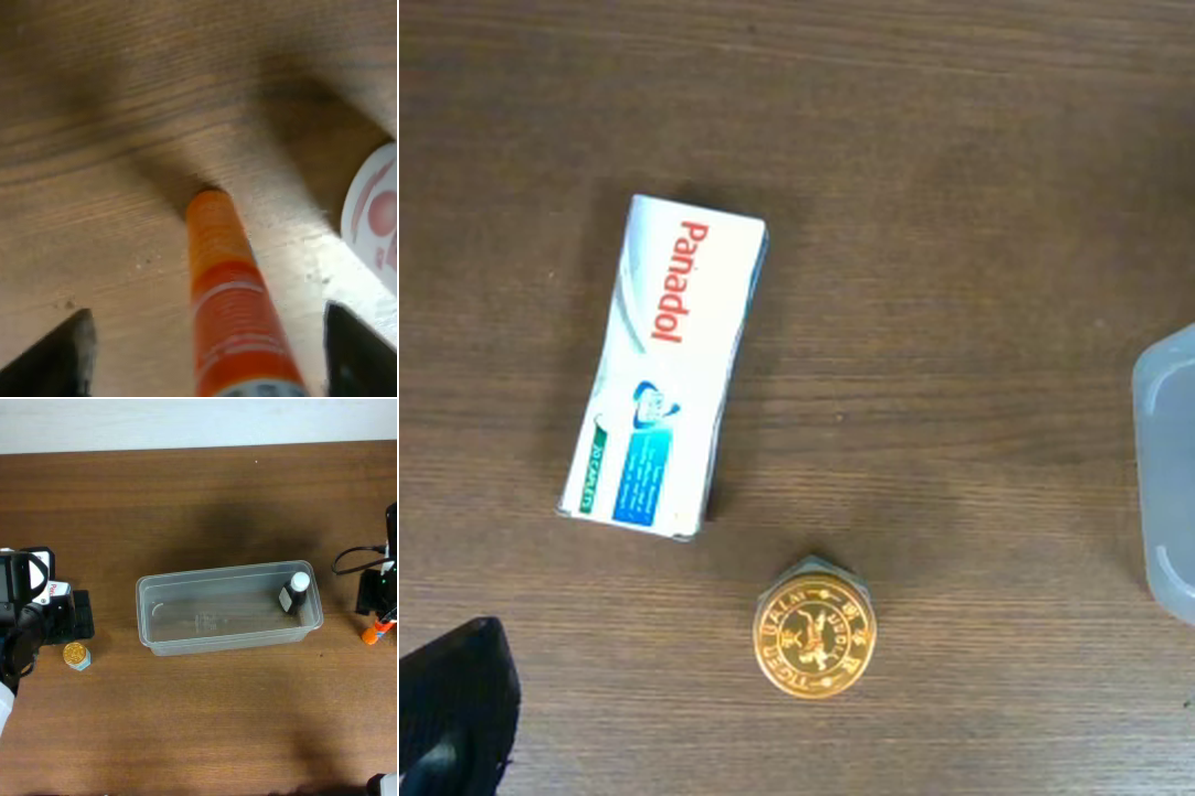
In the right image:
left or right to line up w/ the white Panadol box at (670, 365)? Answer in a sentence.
The side of the gripper that the white Panadol box at (670, 365) is on is the left.

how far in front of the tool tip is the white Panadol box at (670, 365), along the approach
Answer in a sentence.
For the fingertips to be even with the white Panadol box at (670, 365), the arm must advance 167 millimetres.

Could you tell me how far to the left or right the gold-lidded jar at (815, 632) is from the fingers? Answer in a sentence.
The arm's lateral step to align the jaws with the gold-lidded jar at (815, 632) is 17 millimetres to the left.

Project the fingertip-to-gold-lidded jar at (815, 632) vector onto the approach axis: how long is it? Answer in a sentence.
Ignoring sideways offset, the gold-lidded jar at (815, 632) is ahead of the fingertips along the tool axis by 103 millimetres.

